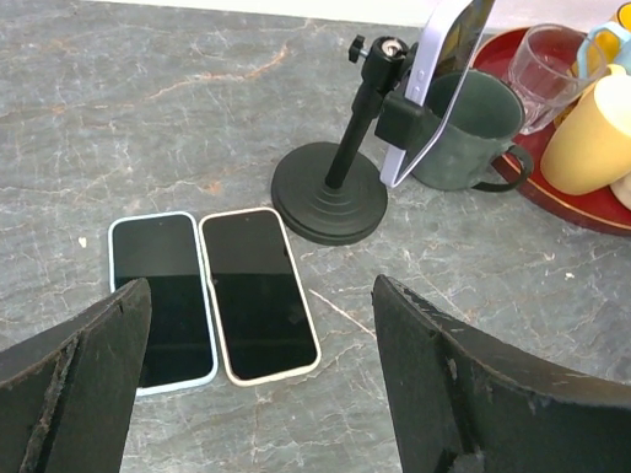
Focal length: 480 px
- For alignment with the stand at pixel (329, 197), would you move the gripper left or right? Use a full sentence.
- Relative to the end effector, the stand at pixel (329, 197) falls on the right.
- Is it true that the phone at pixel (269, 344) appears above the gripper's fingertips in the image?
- No.
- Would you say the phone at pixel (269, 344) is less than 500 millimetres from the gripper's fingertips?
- Yes.
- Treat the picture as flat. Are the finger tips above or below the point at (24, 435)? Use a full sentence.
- The finger tips appear above the point at (24, 435) in the picture.
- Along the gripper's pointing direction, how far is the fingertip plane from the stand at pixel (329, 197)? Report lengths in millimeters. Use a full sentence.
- Projected onto the approach axis, the distance from the fingertips to the stand at pixel (329, 197) comes to 225 millimetres.
